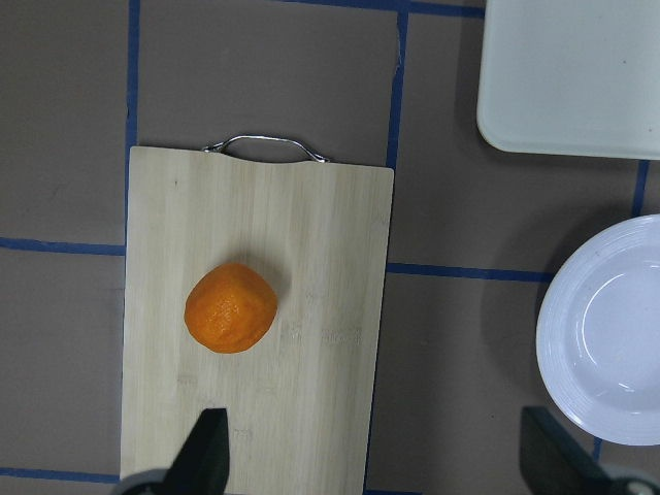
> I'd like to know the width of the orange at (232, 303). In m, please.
0.077 meters
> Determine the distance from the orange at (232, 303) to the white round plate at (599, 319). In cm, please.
35.3 centimeters
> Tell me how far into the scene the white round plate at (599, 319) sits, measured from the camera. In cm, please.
46.8 centimeters
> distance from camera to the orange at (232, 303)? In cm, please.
38.9 centimeters
